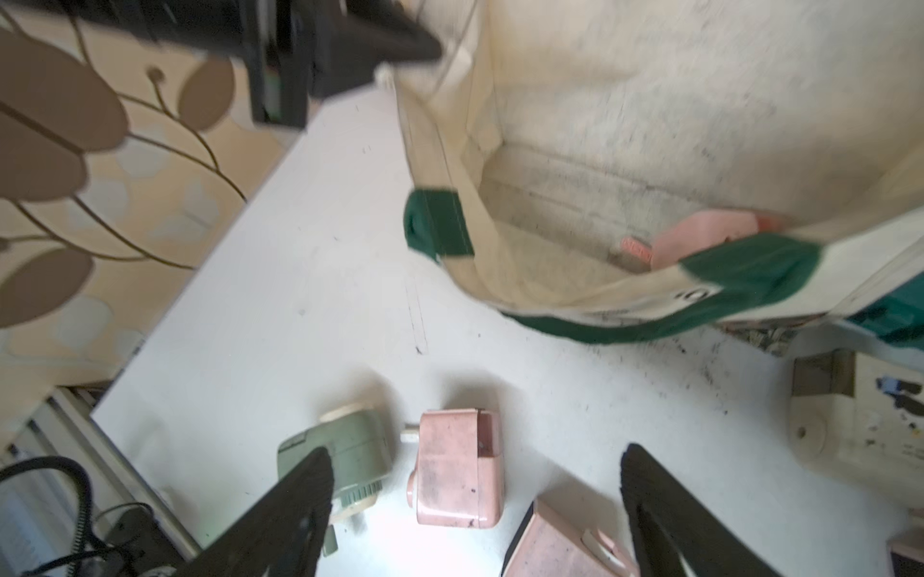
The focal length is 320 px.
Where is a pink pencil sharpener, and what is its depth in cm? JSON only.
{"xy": [457, 477], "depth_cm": 24.7}
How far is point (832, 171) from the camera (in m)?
0.25
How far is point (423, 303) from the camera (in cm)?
36.7
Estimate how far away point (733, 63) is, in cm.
23.7
